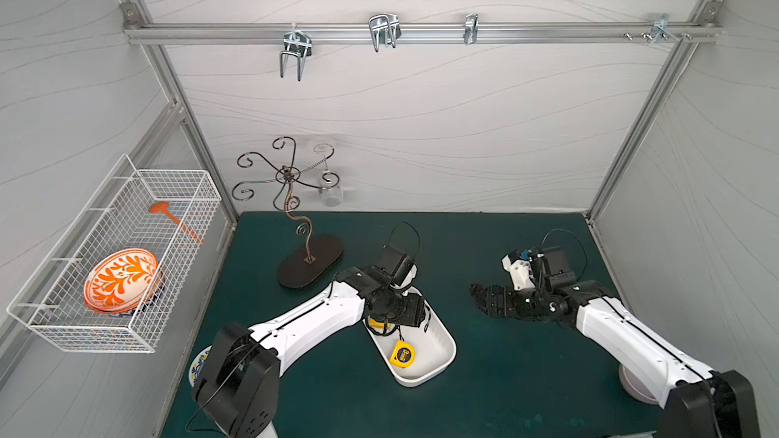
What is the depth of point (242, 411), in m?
0.450
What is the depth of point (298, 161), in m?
0.906
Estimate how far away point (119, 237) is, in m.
0.720
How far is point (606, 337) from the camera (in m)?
0.560
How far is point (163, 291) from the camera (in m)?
0.623
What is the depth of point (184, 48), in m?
0.865
